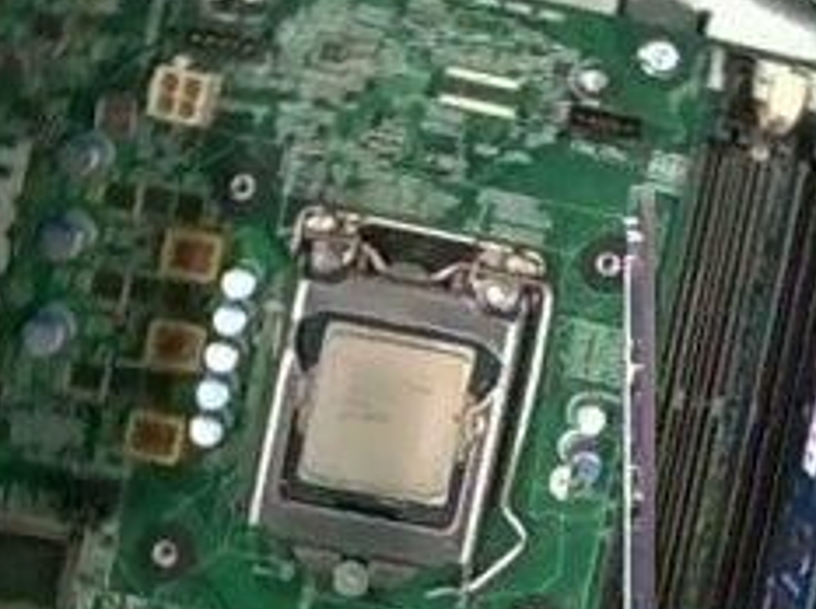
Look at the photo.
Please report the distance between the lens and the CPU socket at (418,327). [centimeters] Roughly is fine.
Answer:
It's roughly 28 cm from the lens.
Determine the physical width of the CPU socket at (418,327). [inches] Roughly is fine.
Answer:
I'd estimate 2 in.
